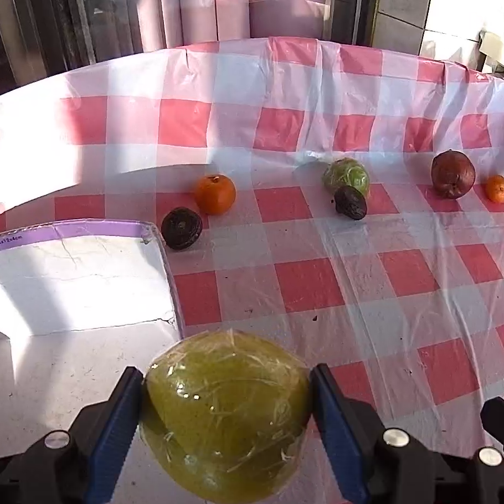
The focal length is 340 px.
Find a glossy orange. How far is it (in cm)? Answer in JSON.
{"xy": [215, 190], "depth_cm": 34.2}
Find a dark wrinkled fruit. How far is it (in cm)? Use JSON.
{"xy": [181, 225], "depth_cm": 32.9}
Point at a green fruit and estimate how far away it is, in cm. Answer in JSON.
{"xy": [224, 415], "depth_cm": 9.3}
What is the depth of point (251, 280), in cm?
31.7
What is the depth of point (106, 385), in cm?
26.2
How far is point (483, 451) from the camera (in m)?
0.06
